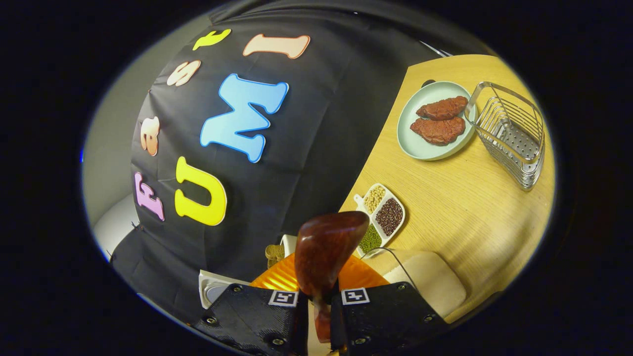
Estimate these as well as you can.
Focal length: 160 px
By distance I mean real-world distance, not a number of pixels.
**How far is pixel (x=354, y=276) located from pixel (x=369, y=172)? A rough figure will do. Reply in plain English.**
Approximately 0.42 meters.

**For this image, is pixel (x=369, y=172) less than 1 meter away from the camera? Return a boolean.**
True

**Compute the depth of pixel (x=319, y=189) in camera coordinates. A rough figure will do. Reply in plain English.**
0.59 meters, roughly.

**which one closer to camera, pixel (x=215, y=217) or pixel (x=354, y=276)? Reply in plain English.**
I'd say pixel (x=354, y=276).

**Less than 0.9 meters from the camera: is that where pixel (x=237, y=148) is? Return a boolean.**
True

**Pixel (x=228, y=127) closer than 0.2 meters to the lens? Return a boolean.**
False

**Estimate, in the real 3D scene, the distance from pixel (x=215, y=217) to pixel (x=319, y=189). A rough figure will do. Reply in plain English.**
About 0.49 meters.

